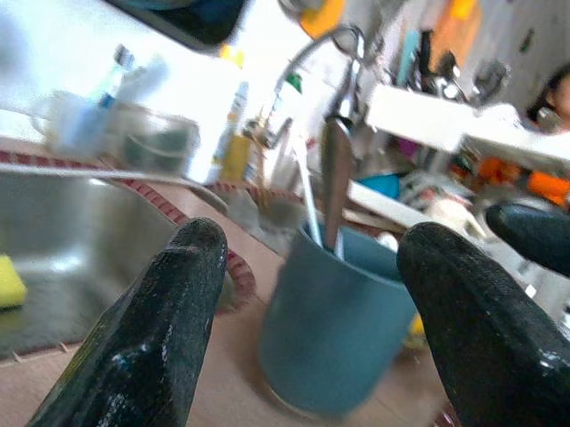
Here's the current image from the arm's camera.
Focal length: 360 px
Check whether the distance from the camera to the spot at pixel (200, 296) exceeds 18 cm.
No
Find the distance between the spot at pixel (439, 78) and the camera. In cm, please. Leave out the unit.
75.4
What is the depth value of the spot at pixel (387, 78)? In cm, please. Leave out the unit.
81.8
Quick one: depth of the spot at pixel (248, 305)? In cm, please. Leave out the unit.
29.5
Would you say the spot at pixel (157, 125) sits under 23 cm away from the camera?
No
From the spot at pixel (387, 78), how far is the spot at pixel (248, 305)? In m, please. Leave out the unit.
0.699
